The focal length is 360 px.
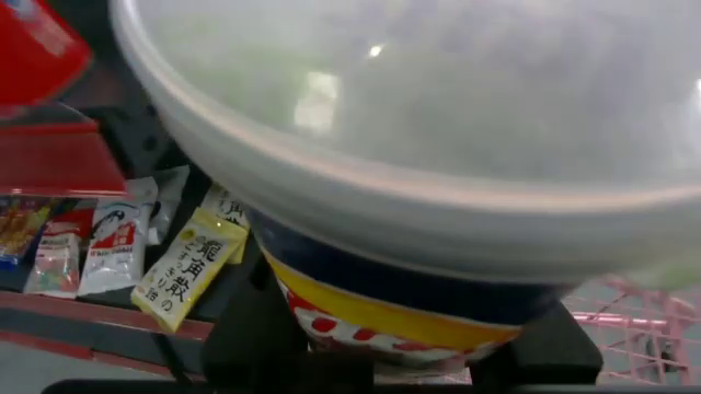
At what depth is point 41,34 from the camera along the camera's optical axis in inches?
6.64

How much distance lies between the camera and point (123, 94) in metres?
0.165

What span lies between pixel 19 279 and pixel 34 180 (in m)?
0.722

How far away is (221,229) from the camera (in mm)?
631

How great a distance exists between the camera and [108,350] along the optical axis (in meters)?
1.033

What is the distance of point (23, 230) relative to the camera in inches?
29.39

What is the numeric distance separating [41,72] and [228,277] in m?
0.466

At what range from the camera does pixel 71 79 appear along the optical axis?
0.592ft

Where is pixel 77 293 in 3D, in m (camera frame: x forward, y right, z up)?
(0.649, -0.496, -0.173)

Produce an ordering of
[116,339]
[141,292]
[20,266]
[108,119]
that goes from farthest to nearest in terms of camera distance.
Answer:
1. [116,339]
2. [20,266]
3. [141,292]
4. [108,119]

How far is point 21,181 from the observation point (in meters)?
0.201

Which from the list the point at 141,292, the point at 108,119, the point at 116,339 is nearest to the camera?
the point at 108,119

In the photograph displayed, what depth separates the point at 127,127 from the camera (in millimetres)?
169

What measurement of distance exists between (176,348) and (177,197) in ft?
1.652

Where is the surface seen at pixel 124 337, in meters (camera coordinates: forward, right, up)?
(1.041, -0.659, -0.405)

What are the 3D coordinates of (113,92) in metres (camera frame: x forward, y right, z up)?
(0.166, -0.111, 0.050)

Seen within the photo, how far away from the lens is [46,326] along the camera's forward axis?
113.2cm

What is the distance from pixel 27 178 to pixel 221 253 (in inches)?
16.31

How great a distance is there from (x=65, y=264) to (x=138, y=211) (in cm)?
17.1

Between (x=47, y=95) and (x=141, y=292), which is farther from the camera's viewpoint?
(x=141, y=292)

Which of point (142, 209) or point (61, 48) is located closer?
point (61, 48)

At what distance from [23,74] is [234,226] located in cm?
47.6

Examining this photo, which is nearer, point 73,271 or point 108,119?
point 108,119
